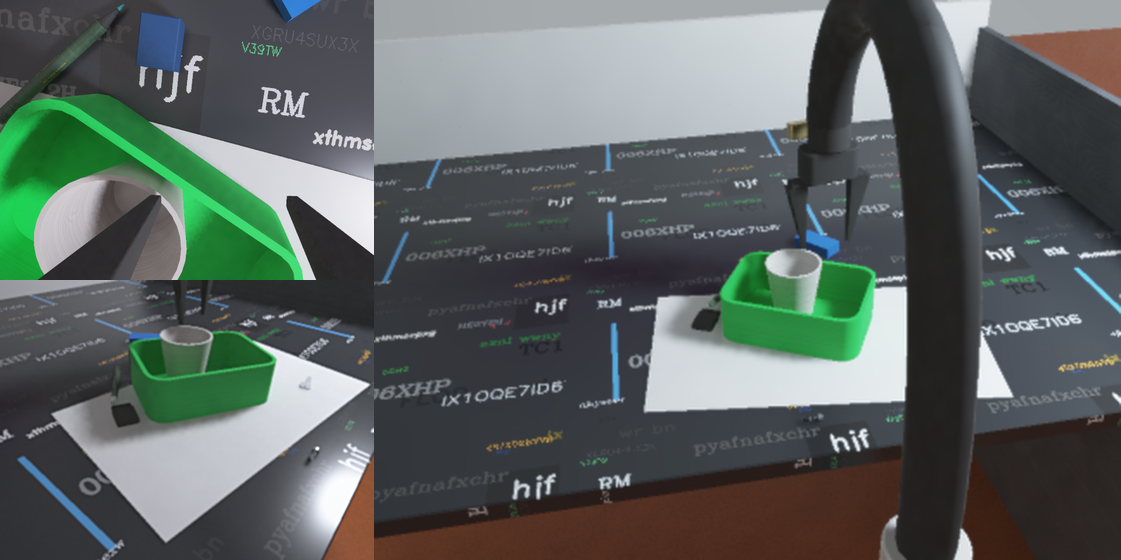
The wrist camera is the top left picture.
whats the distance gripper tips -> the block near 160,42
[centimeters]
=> 11.5
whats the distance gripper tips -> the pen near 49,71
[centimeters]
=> 16.5
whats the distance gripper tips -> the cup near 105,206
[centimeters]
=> 11.8
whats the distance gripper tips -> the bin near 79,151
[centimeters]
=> 14.4
